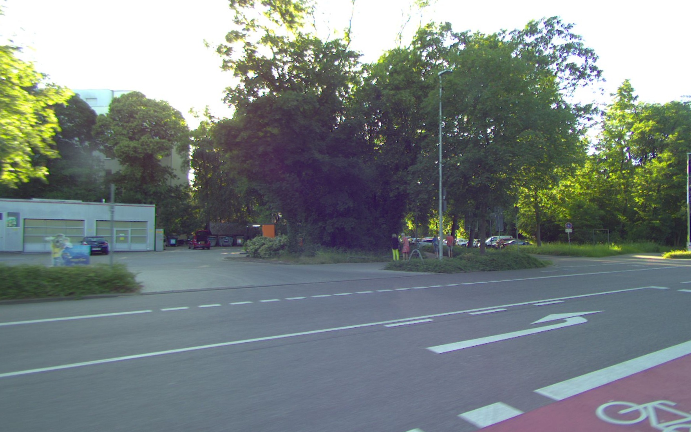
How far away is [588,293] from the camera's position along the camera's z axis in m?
9.17

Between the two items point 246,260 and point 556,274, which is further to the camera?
point 246,260

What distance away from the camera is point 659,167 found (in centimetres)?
4517

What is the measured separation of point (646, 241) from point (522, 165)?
111ft

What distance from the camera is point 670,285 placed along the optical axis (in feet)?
34.8

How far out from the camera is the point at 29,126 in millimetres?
9762

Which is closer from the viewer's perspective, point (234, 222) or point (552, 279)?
point (552, 279)

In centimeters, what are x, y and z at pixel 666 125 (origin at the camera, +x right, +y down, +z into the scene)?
(3909, -1059, 4730)

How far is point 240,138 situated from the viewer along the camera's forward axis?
20954 mm

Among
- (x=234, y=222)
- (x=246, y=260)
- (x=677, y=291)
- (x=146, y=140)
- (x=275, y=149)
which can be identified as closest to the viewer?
(x=677, y=291)

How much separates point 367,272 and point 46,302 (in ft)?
31.7

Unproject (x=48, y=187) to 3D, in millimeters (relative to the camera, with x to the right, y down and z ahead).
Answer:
(-36048, -3300, 46896)

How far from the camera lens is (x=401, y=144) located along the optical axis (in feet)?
74.9

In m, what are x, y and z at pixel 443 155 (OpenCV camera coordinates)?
(4.64, -2.75, 18.29)

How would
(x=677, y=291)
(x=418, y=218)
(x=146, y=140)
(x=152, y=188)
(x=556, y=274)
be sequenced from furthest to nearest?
(x=152, y=188)
(x=146, y=140)
(x=418, y=218)
(x=556, y=274)
(x=677, y=291)

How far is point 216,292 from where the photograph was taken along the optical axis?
9910 mm

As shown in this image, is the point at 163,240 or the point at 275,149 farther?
the point at 163,240

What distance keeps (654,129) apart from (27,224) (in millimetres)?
65111

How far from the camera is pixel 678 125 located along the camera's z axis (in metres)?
46.4

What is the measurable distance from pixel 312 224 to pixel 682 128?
5282cm

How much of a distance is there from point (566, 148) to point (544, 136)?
142cm

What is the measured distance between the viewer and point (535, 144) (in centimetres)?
1585

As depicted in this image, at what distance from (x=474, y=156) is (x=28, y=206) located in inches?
1358
